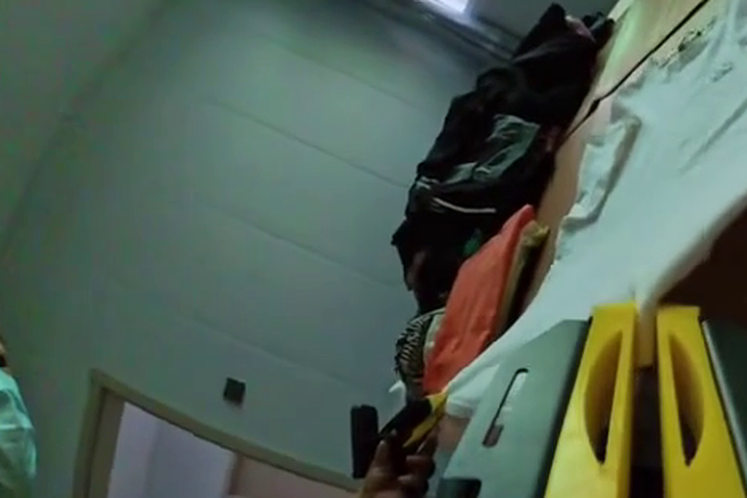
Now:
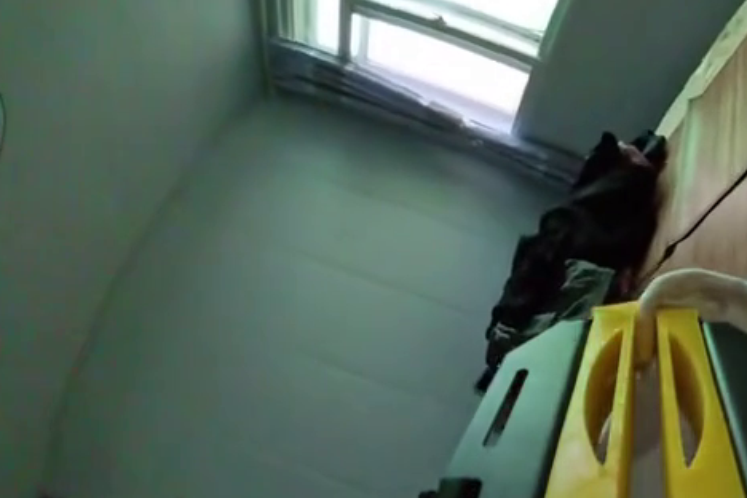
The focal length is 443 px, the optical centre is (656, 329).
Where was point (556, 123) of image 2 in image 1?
[510, 5]
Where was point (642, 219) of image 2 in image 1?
[576, 83]
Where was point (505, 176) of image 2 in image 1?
[451, 52]
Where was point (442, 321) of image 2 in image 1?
[371, 190]
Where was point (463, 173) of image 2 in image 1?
[409, 46]
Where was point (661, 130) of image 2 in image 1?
[612, 13]
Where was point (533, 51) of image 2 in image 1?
out of view
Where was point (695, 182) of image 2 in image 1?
[628, 48]
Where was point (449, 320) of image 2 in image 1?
[377, 189]
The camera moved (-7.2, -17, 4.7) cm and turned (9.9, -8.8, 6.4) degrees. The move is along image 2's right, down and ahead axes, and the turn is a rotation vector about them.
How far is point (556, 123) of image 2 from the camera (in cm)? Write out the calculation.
Match in image 1: (510, 5)
Lens distortion: too large to triangulate
Depth by eye ≈ 261.0 cm
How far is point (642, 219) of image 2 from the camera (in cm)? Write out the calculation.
Match in image 1: (576, 83)
Lens distortion: too large to triangulate
Depth by eye ≈ 132.8 cm
